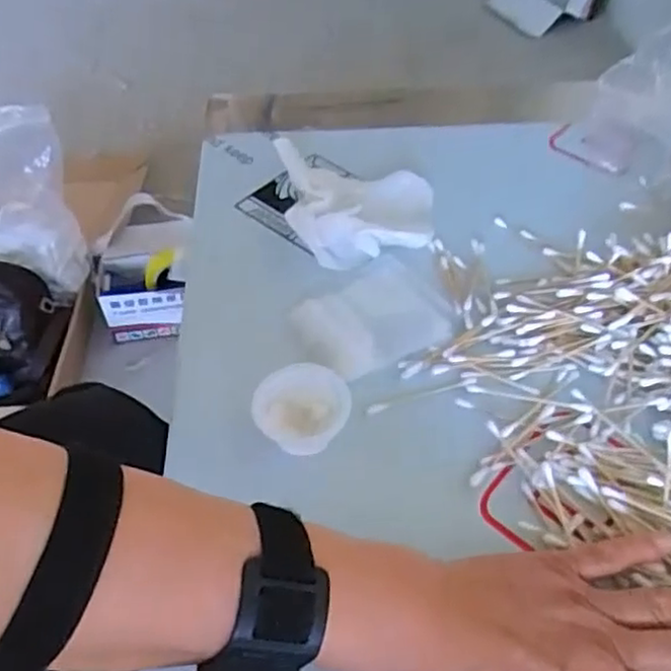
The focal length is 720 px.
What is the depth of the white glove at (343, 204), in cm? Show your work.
Opposite edges: (275, 150), (433, 193)
True size ~ 12.3 cm
Size in pixels = sqrt((433 - 275)**2 + (193 - 150)**2) = 164 px
Depth = focal length * true size / size in pixels = 720 * 12.3 / 164 = 54.0 cm
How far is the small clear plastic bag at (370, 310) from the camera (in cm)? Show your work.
Opposite edges: (312, 360), (435, 291)
True size ~ 9.2 cm
Size in pixels = sqrt((435 - 312)**2 + (360 - 291)**2) = 141 px
Depth = focal length * true size / size in pixels = 720 * 9.2 / 141 = 47.0 cm
